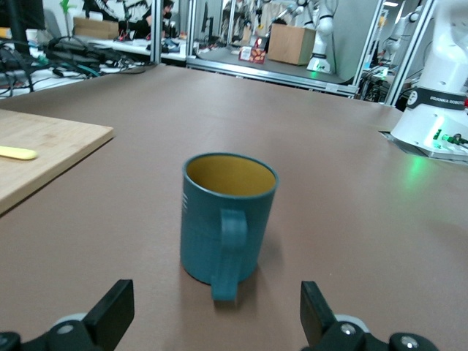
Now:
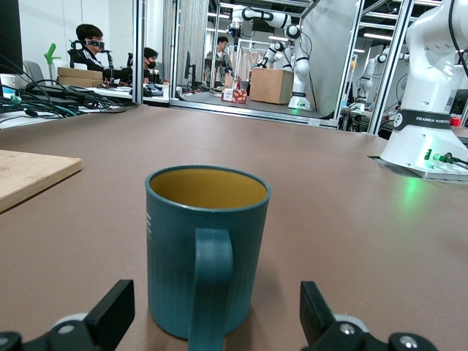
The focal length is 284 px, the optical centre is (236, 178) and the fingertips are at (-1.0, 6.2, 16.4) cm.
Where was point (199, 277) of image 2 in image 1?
[223, 244]
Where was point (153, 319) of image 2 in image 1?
[184, 268]
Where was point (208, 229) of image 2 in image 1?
[230, 210]
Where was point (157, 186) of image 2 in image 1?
[190, 171]
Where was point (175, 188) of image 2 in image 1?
[204, 172]
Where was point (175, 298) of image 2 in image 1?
[203, 255]
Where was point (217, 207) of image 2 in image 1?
[237, 193]
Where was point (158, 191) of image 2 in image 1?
[191, 176]
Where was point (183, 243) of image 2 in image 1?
[211, 218]
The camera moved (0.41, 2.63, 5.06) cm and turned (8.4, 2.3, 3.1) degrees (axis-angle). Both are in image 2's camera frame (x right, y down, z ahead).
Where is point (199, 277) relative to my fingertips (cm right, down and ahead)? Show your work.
In image 1: (223, 244)
Lens distortion: small
Corrected for the turn = (223, 244) rotated by (-8.4, -2.3, -3.1) degrees = (216, 291)
Disparity in x = 216 - 199 = 17 px
Pixels from centre = 216 - 236 = -20 px
Depth = (focal length * move right - pixels from centre * move ahead) / disparity = (284 * 0.41 - (-20) * 5.06) / 17 = (116.44 - (-101.2)) / 17 = 217.64 / 17 = 12.8 cm
Right of the camera = (x - centre x) * depth / focal length = (199 - 236) * 12.8 / 284 = -1.7 cm
Down from the camera = (y - centre y) * depth / focal length = (277 - 178) * 12.8 / 284 = 4.5 cm
Offset = (right, down, depth) - fingertips = (-1.7, 4.5, 12.8) - (-1.0, 6.2, 16.4) = (-0.7, -1.7, -3.6) cm
Would the fingertips close on that exact spot? no
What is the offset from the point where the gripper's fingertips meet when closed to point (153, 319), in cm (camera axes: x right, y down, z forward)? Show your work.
In image 1: (184, 268)
Lens distortion: small
Corrected for the turn = (184, 268) rotated by (-8.4, -2.3, -3.1) degrees = (175, 321)
Disparity in x = 175 - 153 = 22 px
Pixels from centre = 175 - 236 = -61 px
Depth = (focal length * move right - pixels from centre * move ahead) / disparity = (284 * 0.41 - (-61) * 5.06) / 22 = (116.44 - (-308.66)) / 22 = 425.1 / 22 = 19.3 cm
Right of the camera = (x - centre x) * depth / focal length = (153 - 236) * 19.3 / 284 = -5.6 cm
Down from the camera = (y - centre y) * depth / focal length = (319 - 178) * 19.3 / 284 = 9.6 cm
Offset = (right, down, depth) - fingertips = (-5.6, 9.6, 19.3) - (-1.0, 6.2, 16.4) = (-4.6, 3.4, 2.9) cm
Would the fingertips close on that exact spot? no
